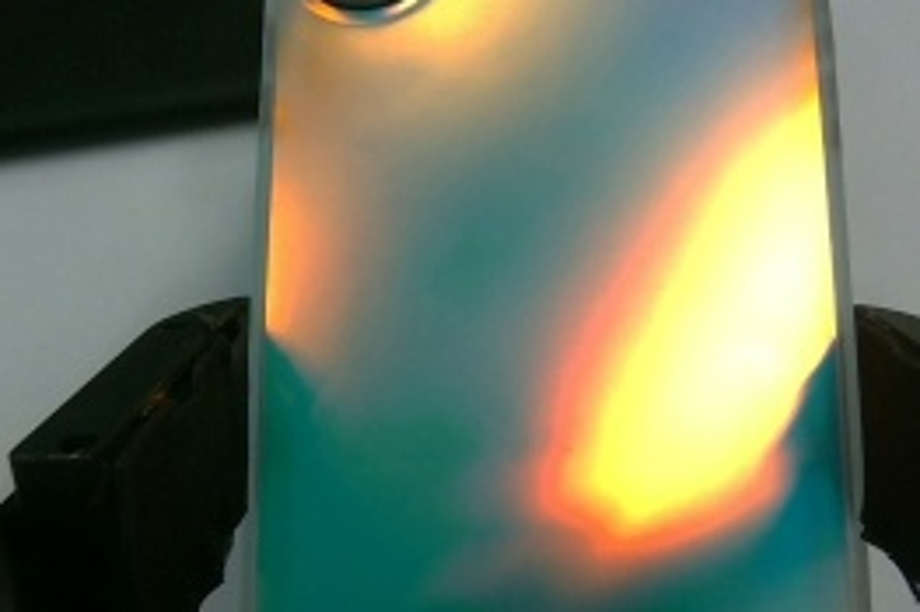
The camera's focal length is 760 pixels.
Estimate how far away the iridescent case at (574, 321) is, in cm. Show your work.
Real size: about 6.3 cm
Edges: (264, 321), (844, 321)
Apparent size = 844 - 264 = 580 px
Distance from the camera = focal length * real size / apparent size = 760 * 6.3 / 580 = 8.3 cm
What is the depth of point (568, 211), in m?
0.084
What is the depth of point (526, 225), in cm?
8.3
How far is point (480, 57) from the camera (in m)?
0.086
